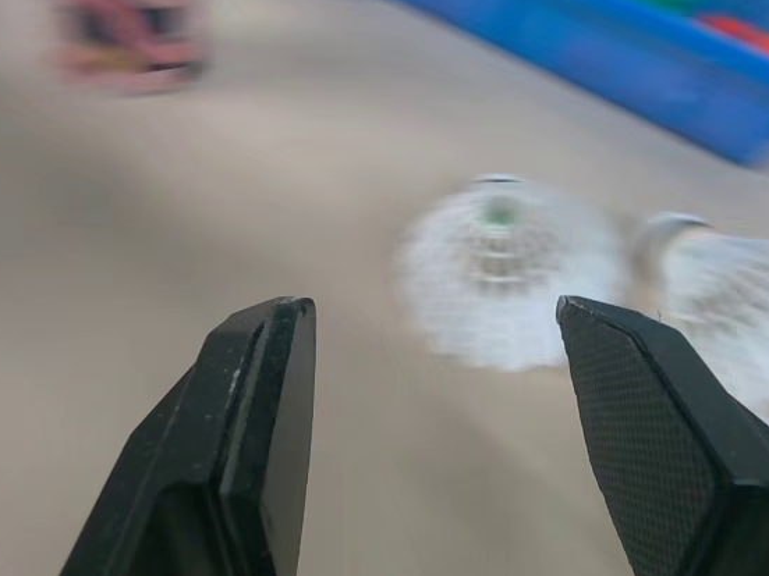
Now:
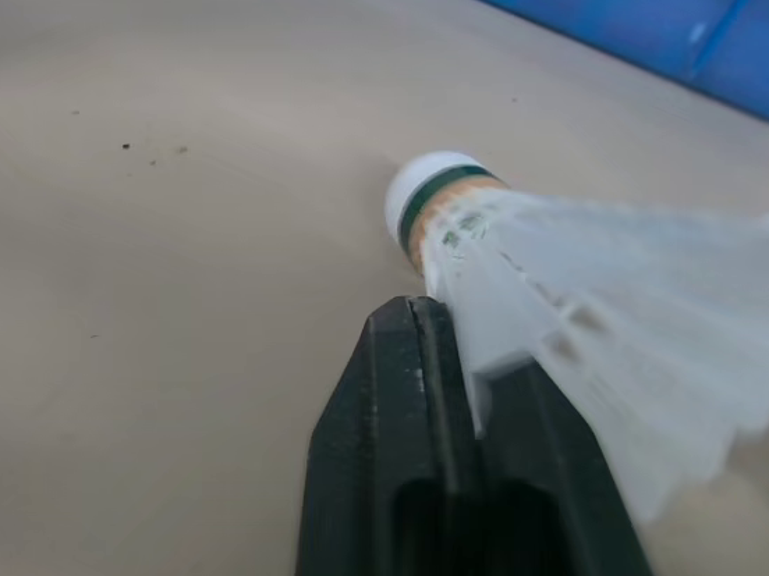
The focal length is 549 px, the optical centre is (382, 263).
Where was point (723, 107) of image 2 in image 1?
[704, 158]
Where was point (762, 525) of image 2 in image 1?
hidden
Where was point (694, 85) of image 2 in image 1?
[682, 140]
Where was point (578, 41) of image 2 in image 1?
[599, 102]
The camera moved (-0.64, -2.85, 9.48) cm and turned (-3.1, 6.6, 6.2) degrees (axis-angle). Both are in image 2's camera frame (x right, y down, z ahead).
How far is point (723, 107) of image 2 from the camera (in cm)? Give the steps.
Same point in image 1: (704, 158)
Lens distortion: small
Without the rotation = (704, 158) rotated by (3.1, -6.6, -6.2) degrees = (614, 104)
Disparity in x = 614 - 723 = -109 px
Pixels from centre = 614 - 382 = 232 px
Depth = (focal length · move right - pixels from centre · move ahead) / disparity = (549 · (-0.64) - 232 · 9.48) / (-109) = (-351.36 - 2199.36) / (-109) = -2550.72 / (-109) = 23.4 cm
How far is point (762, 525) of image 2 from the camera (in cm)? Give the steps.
Same point in image 1: hidden, so can't triangulate
Depth by eye ≈ 10.3 cm
